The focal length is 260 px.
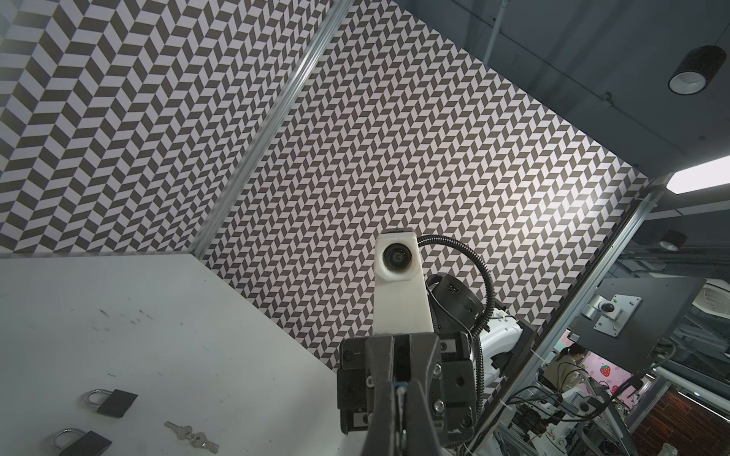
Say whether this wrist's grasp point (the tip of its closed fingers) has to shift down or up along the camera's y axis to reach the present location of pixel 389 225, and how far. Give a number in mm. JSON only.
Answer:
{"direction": "up", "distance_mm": 120}

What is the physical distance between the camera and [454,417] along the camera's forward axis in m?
0.189

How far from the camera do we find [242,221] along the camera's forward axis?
0.823 metres

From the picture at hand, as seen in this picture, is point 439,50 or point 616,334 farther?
point 439,50

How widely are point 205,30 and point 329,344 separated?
772mm

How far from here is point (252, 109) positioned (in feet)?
2.350

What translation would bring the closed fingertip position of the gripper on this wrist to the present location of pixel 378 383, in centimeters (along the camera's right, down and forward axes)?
(-0.9, 2.2, 5.6)

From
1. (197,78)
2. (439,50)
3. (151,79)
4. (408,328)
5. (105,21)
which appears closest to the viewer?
(408,328)

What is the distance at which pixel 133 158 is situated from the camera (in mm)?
539

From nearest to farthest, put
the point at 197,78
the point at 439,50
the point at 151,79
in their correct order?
the point at 151,79, the point at 197,78, the point at 439,50

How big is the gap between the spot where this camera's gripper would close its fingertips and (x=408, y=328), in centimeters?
11.1

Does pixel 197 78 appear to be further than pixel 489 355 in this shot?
Yes

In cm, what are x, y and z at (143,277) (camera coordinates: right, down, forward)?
(-56.6, 5.7, 57.6)

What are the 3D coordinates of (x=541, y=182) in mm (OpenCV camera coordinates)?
(420, -185, 734)

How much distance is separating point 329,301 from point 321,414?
306 millimetres

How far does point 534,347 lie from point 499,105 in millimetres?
656

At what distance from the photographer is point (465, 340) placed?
21.1 cm

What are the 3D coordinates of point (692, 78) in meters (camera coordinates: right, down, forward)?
(1.625, -0.902, 1.402)

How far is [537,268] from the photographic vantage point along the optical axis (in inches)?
29.12

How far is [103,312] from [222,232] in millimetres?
408

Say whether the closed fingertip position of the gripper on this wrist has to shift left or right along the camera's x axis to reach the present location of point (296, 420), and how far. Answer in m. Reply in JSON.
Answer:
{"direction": "left", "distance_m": 0.198}

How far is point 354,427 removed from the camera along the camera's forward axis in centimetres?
20.0

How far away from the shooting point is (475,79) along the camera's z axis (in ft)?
2.436

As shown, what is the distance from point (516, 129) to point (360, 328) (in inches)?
28.39

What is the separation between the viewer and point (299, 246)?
80.8 centimetres

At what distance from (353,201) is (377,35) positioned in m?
0.470

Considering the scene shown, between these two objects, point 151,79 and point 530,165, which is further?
point 530,165
